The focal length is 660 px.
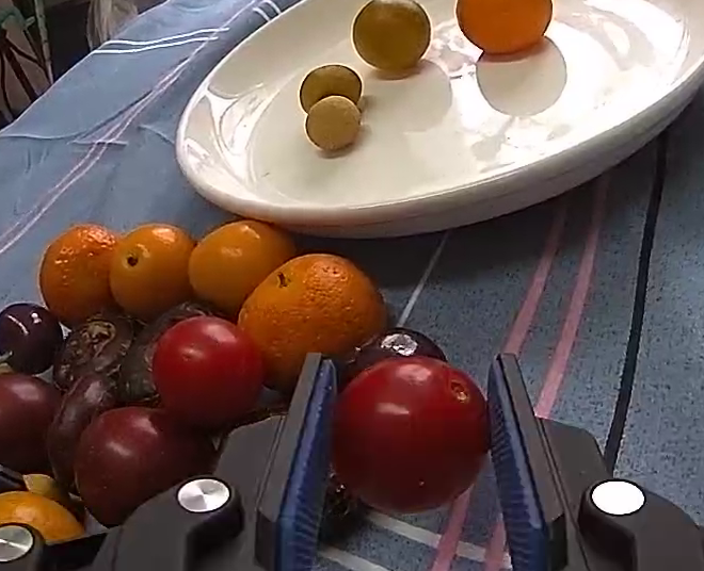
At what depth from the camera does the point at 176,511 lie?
8.2 cm

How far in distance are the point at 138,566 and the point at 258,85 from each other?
0.309m

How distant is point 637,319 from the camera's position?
0.559 ft

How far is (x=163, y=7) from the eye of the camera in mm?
578

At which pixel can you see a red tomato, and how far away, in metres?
(409,433), 0.120 metres

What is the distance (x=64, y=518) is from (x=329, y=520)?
2.73 inches

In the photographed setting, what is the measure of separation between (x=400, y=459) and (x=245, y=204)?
128 mm

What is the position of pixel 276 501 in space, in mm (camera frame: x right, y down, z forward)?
(-10, 29, 85)

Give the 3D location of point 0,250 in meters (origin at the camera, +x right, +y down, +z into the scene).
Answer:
(-0.216, -0.015, 0.362)

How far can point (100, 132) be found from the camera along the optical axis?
1.427ft

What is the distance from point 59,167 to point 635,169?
1.214 ft

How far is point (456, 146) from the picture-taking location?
10.04 inches

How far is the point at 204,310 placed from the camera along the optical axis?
0.216m

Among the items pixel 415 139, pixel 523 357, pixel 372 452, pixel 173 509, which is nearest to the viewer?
pixel 173 509

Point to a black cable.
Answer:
(638,271)

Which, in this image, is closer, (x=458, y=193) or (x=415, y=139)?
(x=458, y=193)

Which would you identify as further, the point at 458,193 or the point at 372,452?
the point at 458,193

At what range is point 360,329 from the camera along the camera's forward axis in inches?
7.15

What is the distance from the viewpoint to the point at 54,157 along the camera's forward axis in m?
0.434
